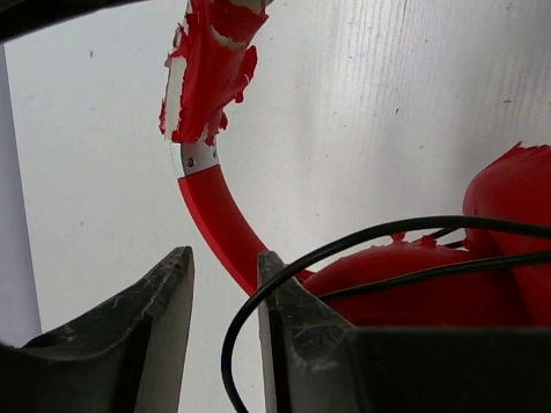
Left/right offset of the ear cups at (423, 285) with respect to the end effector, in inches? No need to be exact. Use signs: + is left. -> -2
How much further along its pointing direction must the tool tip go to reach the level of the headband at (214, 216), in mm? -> 30
